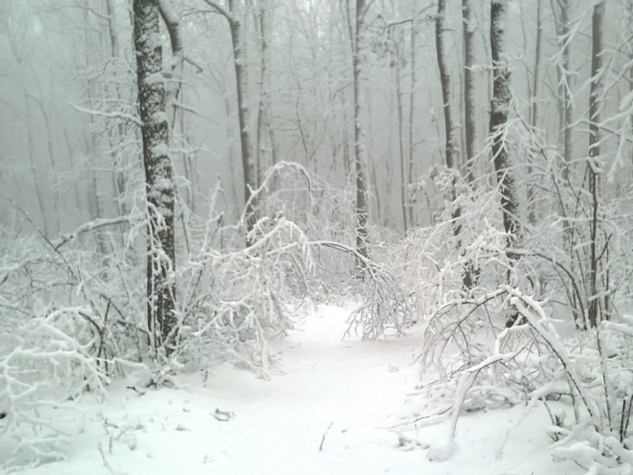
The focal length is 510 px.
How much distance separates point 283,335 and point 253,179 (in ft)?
16.5

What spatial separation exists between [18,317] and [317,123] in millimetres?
21662

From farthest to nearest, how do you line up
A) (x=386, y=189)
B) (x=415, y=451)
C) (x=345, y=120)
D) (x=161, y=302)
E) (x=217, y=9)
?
1. (x=386, y=189)
2. (x=345, y=120)
3. (x=217, y=9)
4. (x=161, y=302)
5. (x=415, y=451)

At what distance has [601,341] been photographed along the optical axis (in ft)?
10.7

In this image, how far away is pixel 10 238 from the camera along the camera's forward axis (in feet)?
29.4

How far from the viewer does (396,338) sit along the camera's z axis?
859 cm

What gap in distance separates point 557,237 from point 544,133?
1.61 metres

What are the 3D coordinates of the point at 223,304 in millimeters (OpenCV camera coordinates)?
(-1086, 783, 6009)

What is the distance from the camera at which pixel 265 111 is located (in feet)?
49.3

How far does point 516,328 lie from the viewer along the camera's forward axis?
3.66m

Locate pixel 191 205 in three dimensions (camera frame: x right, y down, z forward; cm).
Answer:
(-418, -107, 1722)

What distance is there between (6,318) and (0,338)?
5.32 feet

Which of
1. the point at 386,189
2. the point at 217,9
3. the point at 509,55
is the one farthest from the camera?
the point at 386,189

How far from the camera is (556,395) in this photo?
4081 mm

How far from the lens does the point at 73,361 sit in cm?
504

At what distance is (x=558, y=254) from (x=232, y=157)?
78.2 feet

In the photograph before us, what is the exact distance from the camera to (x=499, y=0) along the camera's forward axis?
7289 millimetres

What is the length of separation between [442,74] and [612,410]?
8439 mm

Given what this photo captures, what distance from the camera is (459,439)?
13.2 feet

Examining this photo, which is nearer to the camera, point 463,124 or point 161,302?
point 161,302

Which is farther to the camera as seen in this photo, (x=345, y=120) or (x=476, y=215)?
(x=345, y=120)

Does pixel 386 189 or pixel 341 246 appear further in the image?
pixel 386 189

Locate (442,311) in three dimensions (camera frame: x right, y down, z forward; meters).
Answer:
(1.22, 0.72, 4.80)
